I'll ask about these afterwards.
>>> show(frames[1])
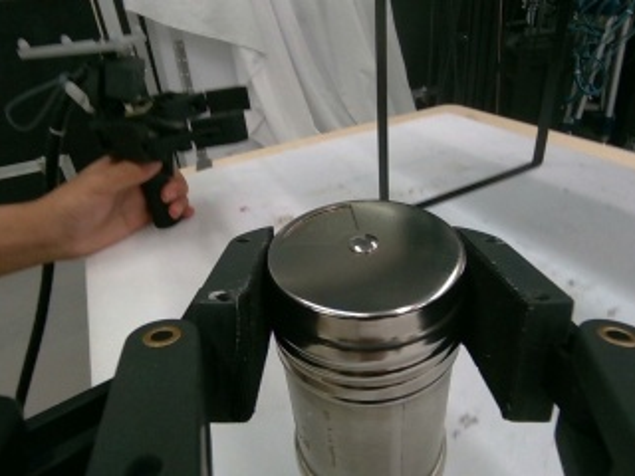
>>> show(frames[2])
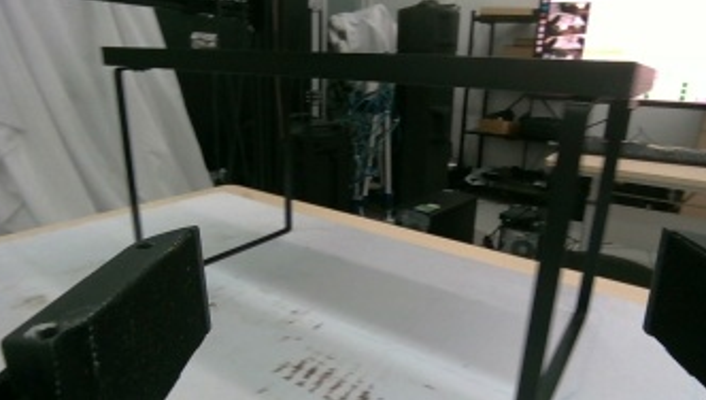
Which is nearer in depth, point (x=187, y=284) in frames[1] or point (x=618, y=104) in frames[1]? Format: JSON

{"estimate": "point (x=187, y=284) in frames[1]"}

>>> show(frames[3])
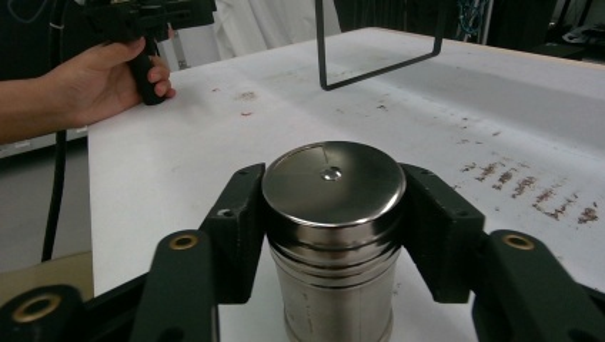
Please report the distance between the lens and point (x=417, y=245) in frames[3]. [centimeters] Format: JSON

{"estimate_cm": 8}

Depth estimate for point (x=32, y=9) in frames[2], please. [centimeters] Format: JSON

{"estimate_cm": 163}

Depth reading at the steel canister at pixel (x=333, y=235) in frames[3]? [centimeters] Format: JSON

{"estimate_cm": 7}

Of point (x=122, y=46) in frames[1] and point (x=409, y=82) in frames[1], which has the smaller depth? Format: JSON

{"estimate": "point (x=122, y=46) in frames[1]"}

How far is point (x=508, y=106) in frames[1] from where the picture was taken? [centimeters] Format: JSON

{"estimate_cm": 184}

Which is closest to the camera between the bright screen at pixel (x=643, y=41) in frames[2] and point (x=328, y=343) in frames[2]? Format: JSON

{"estimate": "point (x=328, y=343) in frames[2]"}

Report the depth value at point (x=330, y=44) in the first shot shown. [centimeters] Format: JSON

{"estimate_cm": 180}

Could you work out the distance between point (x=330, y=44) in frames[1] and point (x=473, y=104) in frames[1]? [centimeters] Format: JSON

{"estimate_cm": 73}

